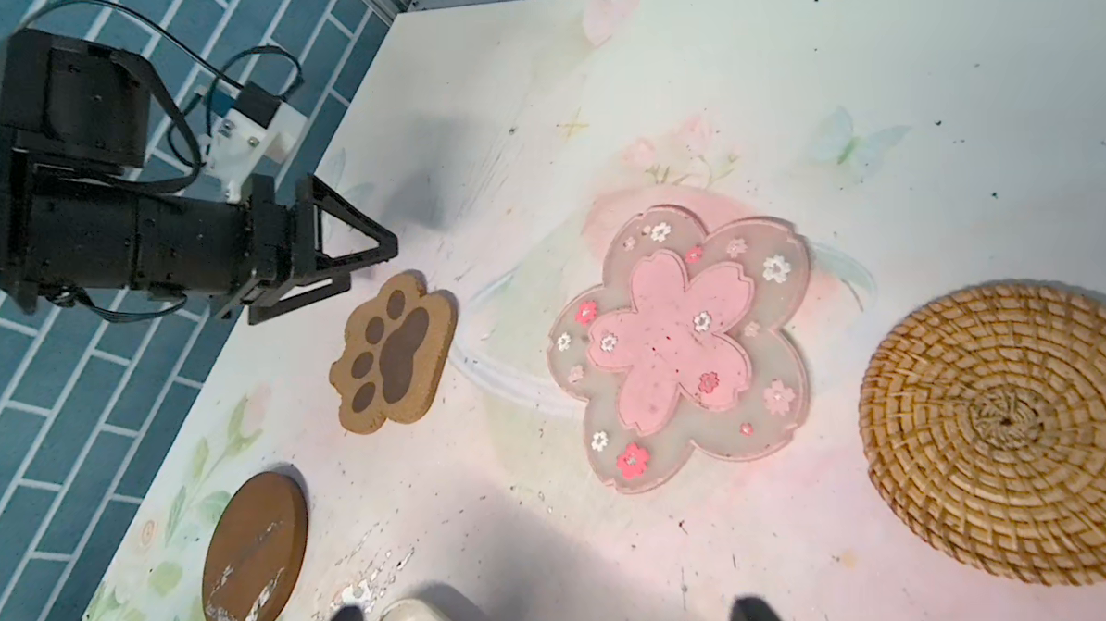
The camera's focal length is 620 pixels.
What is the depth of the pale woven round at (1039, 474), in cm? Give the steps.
Physical span ≈ 10.6 cm
Edges: (1039, 285), (1039, 581)
Span in pixels = 581 - 285 = 296 px
Distance from the camera = focal length × physical span / span in pixels = 620 × 10.6 / 296 = 22.2 cm
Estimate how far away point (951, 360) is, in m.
0.263
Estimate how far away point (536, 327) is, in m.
0.405
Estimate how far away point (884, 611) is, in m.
0.245
